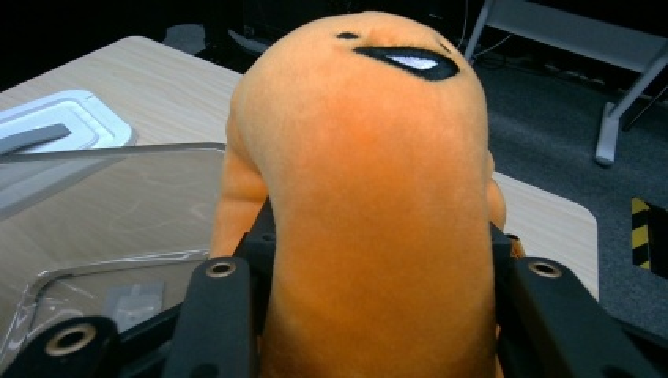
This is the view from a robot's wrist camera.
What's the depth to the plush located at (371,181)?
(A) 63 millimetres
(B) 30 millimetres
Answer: A
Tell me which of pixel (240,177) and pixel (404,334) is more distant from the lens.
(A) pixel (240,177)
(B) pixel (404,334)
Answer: A
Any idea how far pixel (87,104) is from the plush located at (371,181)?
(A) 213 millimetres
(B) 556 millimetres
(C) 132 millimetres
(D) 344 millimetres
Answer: B
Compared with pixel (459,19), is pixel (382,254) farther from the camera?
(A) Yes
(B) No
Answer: B
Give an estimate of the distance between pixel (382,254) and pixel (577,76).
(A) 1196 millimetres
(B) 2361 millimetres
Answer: B
